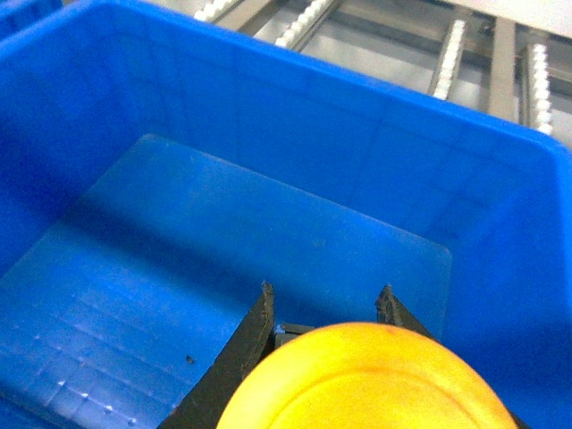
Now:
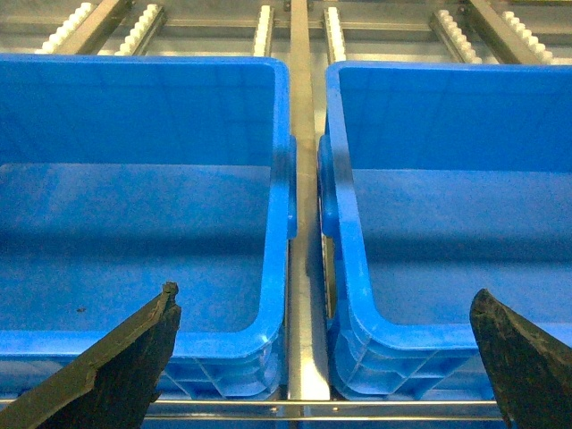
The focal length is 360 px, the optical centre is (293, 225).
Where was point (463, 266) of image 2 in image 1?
out of view
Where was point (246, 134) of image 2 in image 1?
[446, 206]
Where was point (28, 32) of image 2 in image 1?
out of view
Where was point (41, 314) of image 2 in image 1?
[142, 349]
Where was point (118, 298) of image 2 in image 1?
hidden
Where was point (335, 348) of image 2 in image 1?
out of view
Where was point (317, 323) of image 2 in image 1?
out of view
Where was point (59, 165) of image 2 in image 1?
[203, 155]
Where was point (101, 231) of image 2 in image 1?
[230, 260]
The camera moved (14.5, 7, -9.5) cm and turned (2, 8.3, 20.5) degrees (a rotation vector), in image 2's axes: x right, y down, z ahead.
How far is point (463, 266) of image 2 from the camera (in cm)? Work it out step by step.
Same point in image 1: out of view, so can't triangulate
Estimated depth ≈ 42.8 cm
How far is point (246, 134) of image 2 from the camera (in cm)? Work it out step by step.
Same point in image 1: (446, 206)
Lens distortion: small
With the camera's turn undone = (446, 206) rotated by (-2, -8.3, -20.5) degrees = (375, 178)
Shift in x = 375 − 246 = 129 px
Pixels from centre = 375 − 293 = 82 px
Depth = (focal length × move right − pixels from centre × move ahead) / shift = (360 × 14.5 − 82 × (-9.5)) / 129 = (5220 − (-779)) / 129 = 5999 / 129 = 46.5 cm
